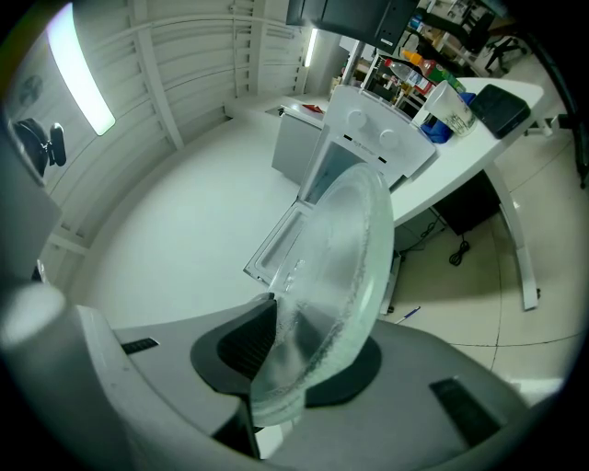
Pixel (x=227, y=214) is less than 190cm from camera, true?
yep
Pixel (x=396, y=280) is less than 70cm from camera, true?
nope
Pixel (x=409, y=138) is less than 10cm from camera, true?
nope
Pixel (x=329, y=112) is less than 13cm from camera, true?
nope
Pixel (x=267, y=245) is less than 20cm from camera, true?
nope
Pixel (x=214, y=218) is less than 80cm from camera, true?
nope
